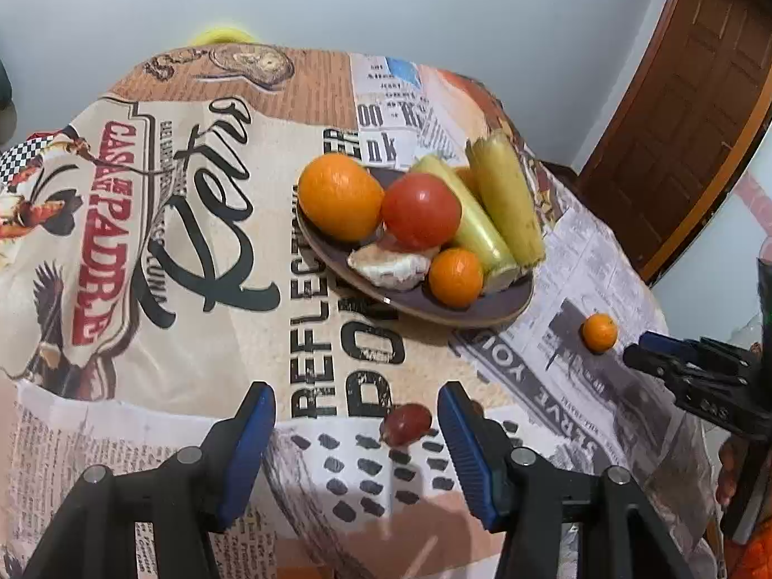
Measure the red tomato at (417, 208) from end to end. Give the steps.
Real span ≈ 4.9 cm
Opposite edges: (394, 181), (446, 242)
Apparent span = sqrt((446 - 394)^2 + (242 - 181)^2) = 80 px
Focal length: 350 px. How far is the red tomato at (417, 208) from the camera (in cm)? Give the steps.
Depth = focal length * real span / apparent span = 350 * 4.9 / 80 = 21.4 cm
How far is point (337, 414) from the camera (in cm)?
16.8
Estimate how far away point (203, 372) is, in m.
0.167
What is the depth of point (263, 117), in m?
0.339
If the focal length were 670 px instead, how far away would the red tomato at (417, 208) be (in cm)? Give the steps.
Depth = focal length * real span / apparent span = 670 * 4.9 / 80 = 41.0 cm
